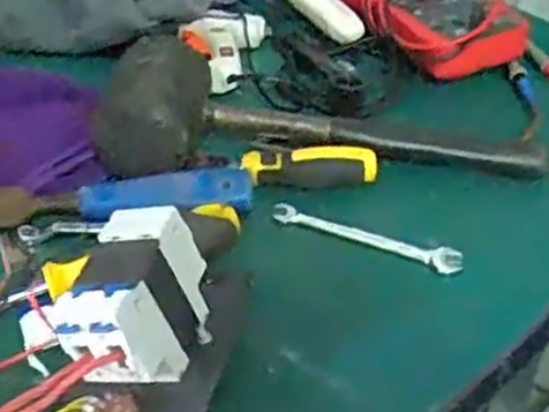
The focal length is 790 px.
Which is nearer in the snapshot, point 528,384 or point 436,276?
point 436,276

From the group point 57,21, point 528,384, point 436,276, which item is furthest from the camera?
point 528,384

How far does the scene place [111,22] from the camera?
613mm

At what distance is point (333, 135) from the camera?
0.526 metres

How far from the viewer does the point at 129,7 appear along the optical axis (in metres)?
0.622

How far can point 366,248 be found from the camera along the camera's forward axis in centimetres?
47.8

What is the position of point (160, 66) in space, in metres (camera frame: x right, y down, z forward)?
(-0.071, -0.087, 0.495)

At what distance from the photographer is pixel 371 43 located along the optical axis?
0.631m

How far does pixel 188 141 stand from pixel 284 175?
65mm

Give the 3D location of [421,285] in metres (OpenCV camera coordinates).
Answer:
(0.087, 0.047, 0.469)

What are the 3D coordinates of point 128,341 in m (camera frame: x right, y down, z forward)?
(-0.063, 0.058, 0.341)

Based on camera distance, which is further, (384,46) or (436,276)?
(384,46)

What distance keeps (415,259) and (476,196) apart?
68 mm

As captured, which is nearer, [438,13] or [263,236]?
[263,236]

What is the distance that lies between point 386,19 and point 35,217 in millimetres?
321

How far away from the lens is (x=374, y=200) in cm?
50.6

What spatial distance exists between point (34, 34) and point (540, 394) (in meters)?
1.032

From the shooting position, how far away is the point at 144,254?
0.364 metres

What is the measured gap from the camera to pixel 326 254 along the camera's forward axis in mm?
478

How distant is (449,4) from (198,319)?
0.359 m

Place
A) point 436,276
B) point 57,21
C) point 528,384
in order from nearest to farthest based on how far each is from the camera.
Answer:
1. point 436,276
2. point 57,21
3. point 528,384

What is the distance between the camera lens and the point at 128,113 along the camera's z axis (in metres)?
0.484

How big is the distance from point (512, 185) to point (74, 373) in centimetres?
30.5
